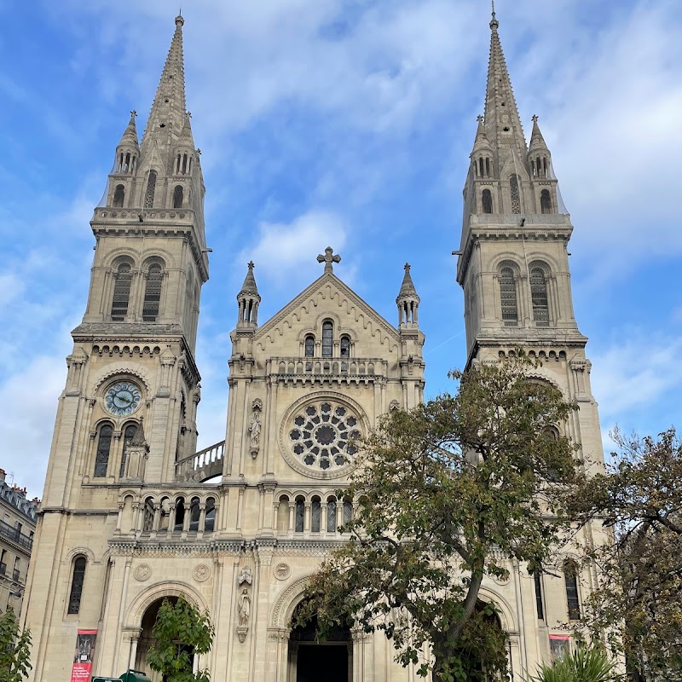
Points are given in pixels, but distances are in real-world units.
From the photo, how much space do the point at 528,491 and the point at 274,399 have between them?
2025 centimetres

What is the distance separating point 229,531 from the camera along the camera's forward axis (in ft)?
127

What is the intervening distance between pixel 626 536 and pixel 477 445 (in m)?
5.21

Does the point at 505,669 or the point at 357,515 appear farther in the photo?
the point at 357,515

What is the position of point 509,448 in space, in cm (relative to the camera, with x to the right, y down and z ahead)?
(518, 332, 2505)

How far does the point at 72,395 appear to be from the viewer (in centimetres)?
4534

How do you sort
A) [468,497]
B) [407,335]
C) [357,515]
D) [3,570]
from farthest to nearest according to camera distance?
[3,570] > [407,335] > [357,515] > [468,497]

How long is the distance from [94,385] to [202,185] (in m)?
18.9

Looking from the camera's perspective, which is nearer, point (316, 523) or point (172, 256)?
point (316, 523)

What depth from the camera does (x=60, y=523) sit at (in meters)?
42.5

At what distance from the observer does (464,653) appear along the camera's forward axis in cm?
2841

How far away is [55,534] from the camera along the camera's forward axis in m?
42.2

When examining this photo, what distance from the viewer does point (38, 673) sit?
39281 mm

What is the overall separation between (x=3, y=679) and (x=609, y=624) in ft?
50.6

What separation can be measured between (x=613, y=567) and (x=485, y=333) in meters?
25.8

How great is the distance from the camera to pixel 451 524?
947 inches

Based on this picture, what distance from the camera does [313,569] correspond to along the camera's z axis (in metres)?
37.7

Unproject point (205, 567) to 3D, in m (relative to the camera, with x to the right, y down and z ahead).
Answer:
(-6.39, 10.63, 38.25)

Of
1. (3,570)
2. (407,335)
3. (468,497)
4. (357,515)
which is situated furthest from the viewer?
(3,570)

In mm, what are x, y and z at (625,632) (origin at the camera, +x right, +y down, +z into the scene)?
(7185, 7379, 20578)

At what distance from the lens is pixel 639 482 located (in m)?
21.8

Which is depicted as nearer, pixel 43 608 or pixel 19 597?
pixel 43 608

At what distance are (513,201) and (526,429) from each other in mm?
30769
